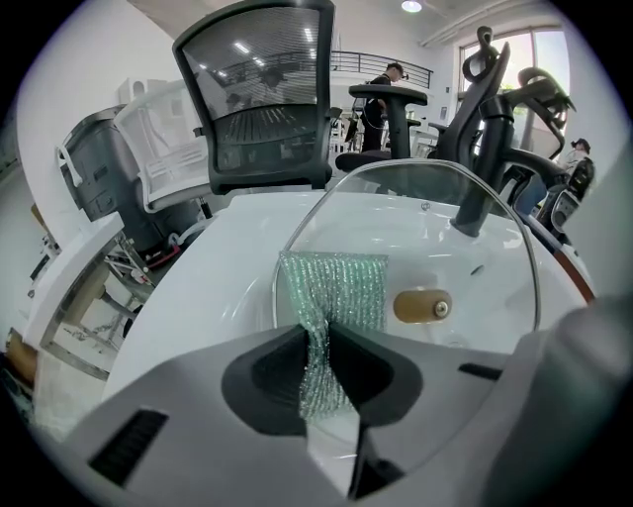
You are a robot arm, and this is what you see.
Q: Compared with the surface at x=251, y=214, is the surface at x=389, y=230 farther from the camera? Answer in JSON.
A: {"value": false}
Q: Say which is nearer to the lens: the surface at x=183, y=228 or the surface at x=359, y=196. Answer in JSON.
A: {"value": "surface at x=359, y=196"}
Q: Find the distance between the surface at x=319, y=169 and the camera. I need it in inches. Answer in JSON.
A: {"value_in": 18.0}
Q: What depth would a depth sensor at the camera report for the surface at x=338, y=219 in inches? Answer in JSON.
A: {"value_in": 6.6}
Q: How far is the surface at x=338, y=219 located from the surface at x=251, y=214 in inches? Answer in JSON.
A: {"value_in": 4.3}
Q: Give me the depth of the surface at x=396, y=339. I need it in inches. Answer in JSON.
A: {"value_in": 3.0}
